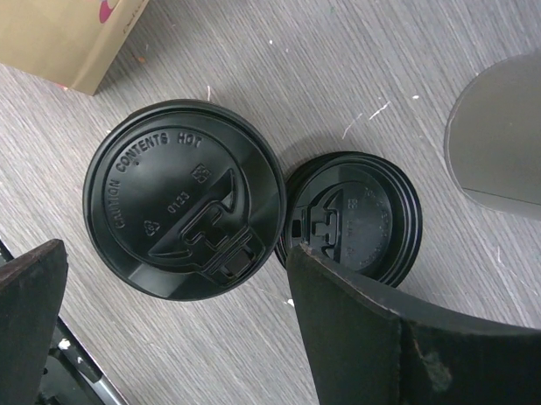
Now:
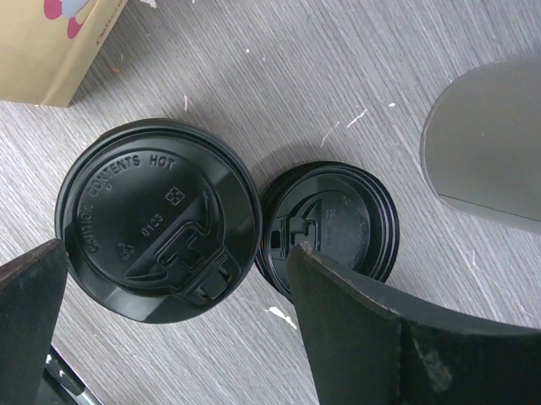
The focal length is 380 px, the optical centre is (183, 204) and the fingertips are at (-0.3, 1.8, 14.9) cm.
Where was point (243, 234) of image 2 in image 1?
[268, 214]
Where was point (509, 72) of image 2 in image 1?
[538, 64]
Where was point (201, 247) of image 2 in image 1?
[226, 226]
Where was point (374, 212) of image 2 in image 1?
[396, 204]
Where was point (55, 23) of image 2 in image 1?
[89, 3]
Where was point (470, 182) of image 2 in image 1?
[496, 173]
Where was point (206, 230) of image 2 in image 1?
[231, 209]
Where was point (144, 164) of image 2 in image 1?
[172, 142]
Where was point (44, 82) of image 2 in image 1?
[75, 64]
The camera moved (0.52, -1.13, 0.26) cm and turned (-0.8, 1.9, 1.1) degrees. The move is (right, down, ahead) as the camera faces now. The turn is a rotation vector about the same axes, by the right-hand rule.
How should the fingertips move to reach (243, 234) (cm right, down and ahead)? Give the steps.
In image 1: (268, 214)
Lens distortion: small
Corrected for the turn = (268, 214) rotated by (0.8, -1.9, -1.1) degrees = (255, 207)
Parallax in y = 207 - 234 = -27 px
Pixels from centre = 207 - 204 = 3 px
Depth = (focal length * move down - pixels from centre * move ahead) / parallax = (380 * (-1.13) - 3 * 0.26) / (-27) = (-429.4 - 0.78) / (-27) = -430.18 / (-27) = 15.9 cm
Right of the camera = (x - centre x) * depth / focal length = (243 - 183) * 15.9 / 380 = 2.5 cm
Down from the camera = (y - centre y) * depth / focal length = (234 - 204) * 15.9 / 380 = 1.3 cm
Offset = (right, down, depth) - fingertips = (2.5, 1.3, 15.9) - (-0.3, 1.8, 14.9) = (2.8, -0.5, 1.0) cm
Is that point where the fingertips would close? maybe
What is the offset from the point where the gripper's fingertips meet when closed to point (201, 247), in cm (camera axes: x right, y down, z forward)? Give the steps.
In image 1: (226, 226)
Lens distortion: small
Corrected for the turn = (226, 226) rotated by (0.8, -1.9, -1.1) degrees = (214, 220)
Parallax in y = 220 - 247 = -27 px
Pixels from centre = 220 - 204 = 16 px
Depth = (focal length * move down - pixels from centre * move ahead) / parallax = (380 * (-1.13) - 16 * 0.26) / (-27) = (-429.4 - 4.16) / (-27) = -433.56 / (-27) = 16.1 cm
Right of the camera = (x - centre x) * depth / focal length = (201 - 183) * 16.1 / 380 = 0.8 cm
Down from the camera = (y - centre y) * depth / focal length = (247 - 204) * 16.1 / 380 = 1.8 cm
Offset = (right, down, depth) - fingertips = (0.8, 1.8, 16.1) - (-0.3, 1.8, 14.9) = (1.1, 0.0, 1.2) cm
Is that point where the fingertips would close? maybe
